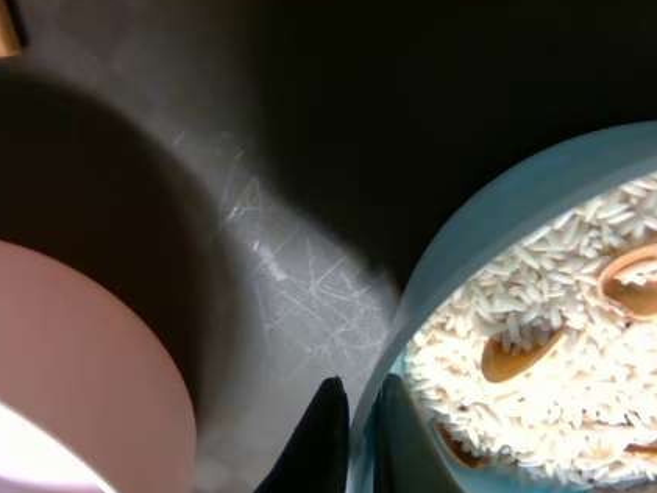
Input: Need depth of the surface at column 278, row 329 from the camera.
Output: In this image, the depth of the surface at column 278, row 329 is roughly 126 millimeters.
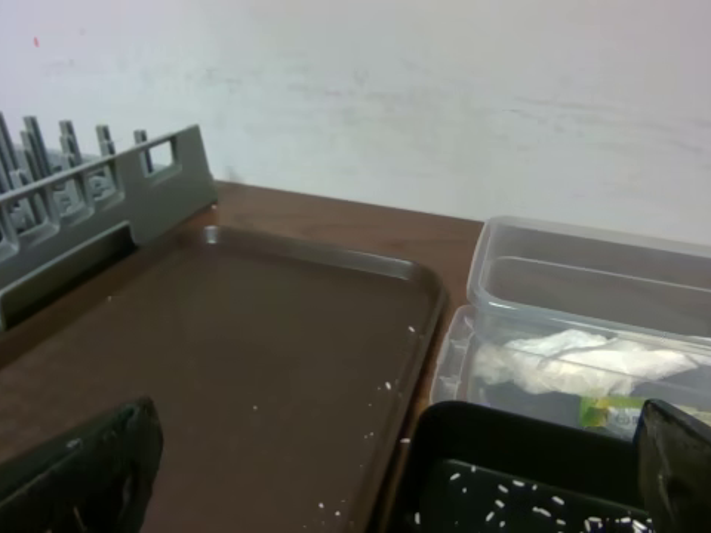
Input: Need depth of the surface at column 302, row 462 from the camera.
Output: In this image, the depth of the surface at column 302, row 462 is roughly 292 millimeters.
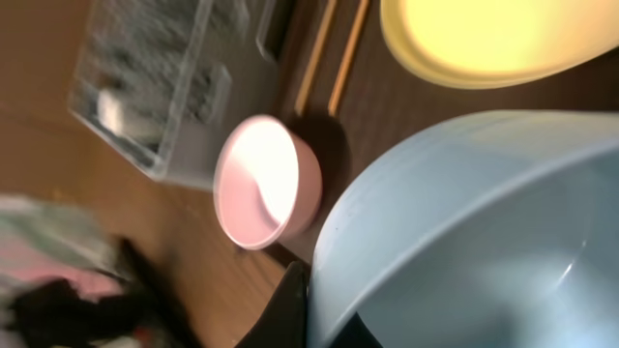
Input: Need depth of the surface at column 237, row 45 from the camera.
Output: In this image, the depth of the surface at column 237, row 45 is roughly 334 millimeters.
